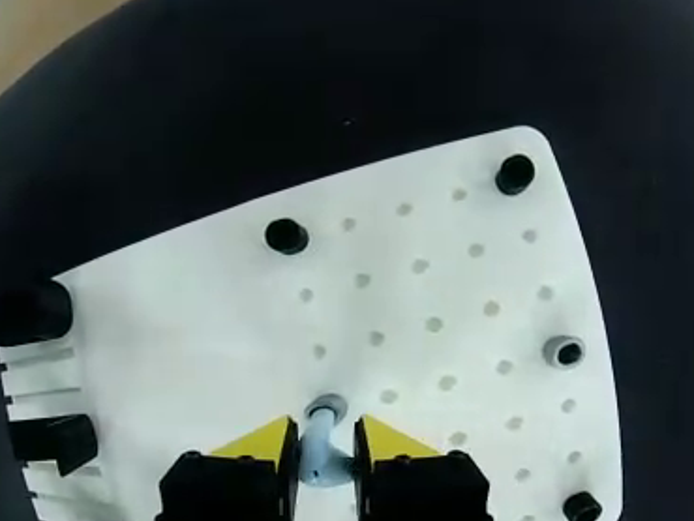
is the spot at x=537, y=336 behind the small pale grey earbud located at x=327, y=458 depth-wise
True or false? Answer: True
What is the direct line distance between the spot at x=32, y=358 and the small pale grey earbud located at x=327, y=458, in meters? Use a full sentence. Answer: The actual distance between the spot at x=32, y=358 and the small pale grey earbud located at x=327, y=458 is close to 0.173 m.
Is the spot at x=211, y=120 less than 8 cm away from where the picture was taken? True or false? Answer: False
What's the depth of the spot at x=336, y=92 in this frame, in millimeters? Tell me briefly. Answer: The spot at x=336, y=92 is at a depth of 151 mm.
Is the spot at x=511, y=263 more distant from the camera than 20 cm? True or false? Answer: False
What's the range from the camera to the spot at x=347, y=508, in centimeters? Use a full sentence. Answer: The estimated depth of the spot at x=347, y=508 from the camera is 12.1 cm.
